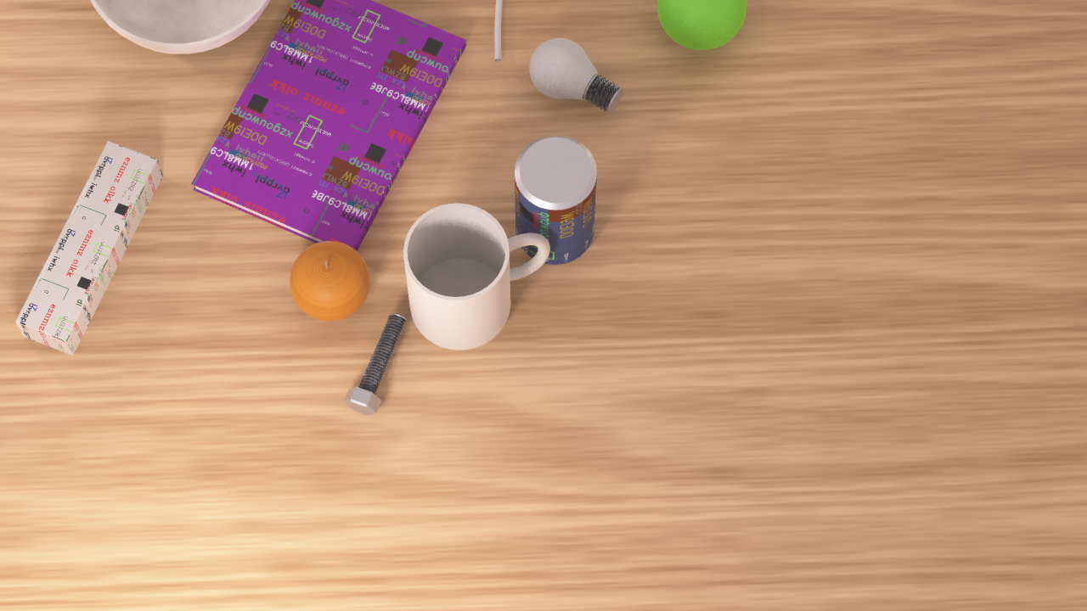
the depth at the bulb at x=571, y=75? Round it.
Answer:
2.2 m.
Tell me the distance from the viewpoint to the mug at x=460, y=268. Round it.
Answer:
2.2 m.
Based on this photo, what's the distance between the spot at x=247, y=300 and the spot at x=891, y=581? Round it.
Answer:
0.6 m.
